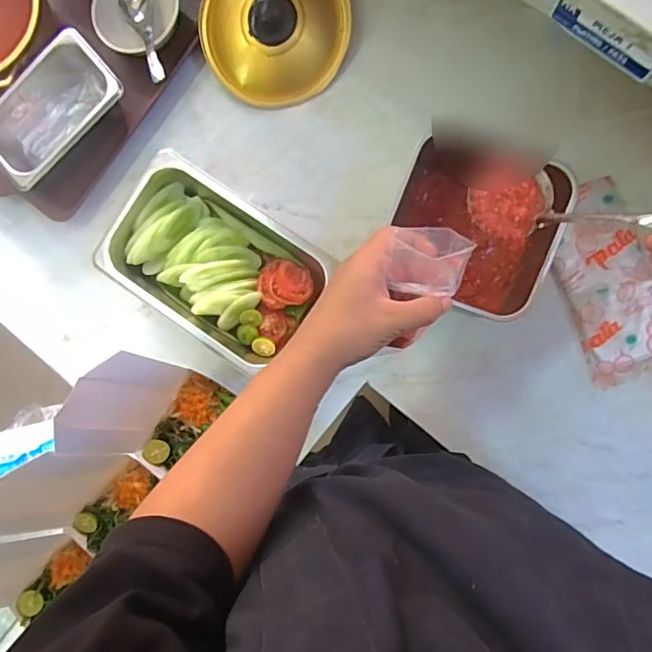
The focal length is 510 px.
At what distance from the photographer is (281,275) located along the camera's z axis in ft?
1.943

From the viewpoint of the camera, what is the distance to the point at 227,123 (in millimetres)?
654

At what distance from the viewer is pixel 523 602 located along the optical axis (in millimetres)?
232

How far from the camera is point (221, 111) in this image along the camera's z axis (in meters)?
0.654

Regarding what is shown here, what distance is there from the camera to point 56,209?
2.069 ft

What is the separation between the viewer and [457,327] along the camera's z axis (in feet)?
2.020

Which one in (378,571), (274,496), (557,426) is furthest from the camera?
(557,426)

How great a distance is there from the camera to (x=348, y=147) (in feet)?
2.112

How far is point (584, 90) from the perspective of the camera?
60.7 cm

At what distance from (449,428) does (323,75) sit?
0.446 metres

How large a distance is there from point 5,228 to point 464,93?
1.978ft

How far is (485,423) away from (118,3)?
66.6 cm

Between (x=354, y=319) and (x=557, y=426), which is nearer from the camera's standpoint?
(x=354, y=319)

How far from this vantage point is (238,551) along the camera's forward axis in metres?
0.347

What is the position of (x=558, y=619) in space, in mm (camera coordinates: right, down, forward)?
(102, 131, 224)

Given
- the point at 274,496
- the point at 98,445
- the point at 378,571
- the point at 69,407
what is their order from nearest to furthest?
the point at 378,571 → the point at 274,496 → the point at 69,407 → the point at 98,445

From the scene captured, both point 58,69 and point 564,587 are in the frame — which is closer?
point 564,587

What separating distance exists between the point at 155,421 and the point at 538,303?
0.464m

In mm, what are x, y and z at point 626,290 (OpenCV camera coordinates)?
(316, -34, 575)

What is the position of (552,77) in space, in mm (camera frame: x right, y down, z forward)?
(246, -271, 613)

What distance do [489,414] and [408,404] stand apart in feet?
0.320

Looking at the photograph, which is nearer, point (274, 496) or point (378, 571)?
point (378, 571)

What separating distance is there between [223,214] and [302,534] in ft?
1.268
